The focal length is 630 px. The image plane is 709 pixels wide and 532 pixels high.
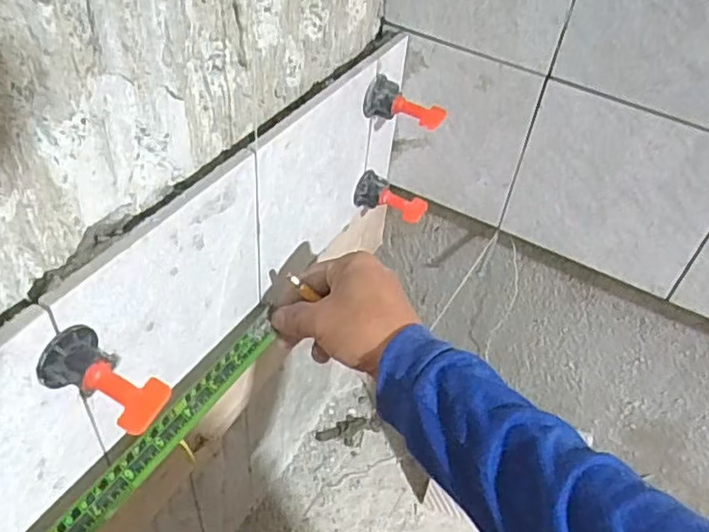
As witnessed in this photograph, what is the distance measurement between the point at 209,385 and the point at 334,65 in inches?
9.69

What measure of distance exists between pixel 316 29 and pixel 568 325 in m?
0.380

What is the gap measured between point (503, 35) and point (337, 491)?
0.560 metres

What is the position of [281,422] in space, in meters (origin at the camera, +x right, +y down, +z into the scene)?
(-0.083, 0.176, 0.714)

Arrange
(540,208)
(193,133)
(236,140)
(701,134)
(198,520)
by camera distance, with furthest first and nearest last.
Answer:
1. (198,520)
2. (540,208)
3. (701,134)
4. (236,140)
5. (193,133)

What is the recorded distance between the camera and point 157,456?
1.240 ft

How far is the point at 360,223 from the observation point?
60.0 cm

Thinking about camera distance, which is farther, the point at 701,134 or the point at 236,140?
the point at 701,134

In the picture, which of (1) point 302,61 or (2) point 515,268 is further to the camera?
(2) point 515,268

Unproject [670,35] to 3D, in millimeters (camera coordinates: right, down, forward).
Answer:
(204, -148, 408)

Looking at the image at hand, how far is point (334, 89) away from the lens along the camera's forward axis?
0.432m

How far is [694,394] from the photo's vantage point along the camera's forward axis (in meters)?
0.597

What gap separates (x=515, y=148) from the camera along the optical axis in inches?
20.23

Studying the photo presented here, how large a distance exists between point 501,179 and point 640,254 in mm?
126

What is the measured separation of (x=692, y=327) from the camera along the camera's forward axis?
55.4 cm

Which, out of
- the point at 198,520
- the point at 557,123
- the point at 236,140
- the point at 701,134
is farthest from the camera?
the point at 198,520

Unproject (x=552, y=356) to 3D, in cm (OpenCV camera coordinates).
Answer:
(20.8, 9.4, 66.2)

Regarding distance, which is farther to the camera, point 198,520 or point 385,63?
point 198,520

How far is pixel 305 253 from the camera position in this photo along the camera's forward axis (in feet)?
1.645

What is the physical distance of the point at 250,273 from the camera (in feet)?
1.428

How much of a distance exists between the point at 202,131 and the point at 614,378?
1.584 feet

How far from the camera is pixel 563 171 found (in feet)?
1.654

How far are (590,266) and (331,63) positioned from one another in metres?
0.277
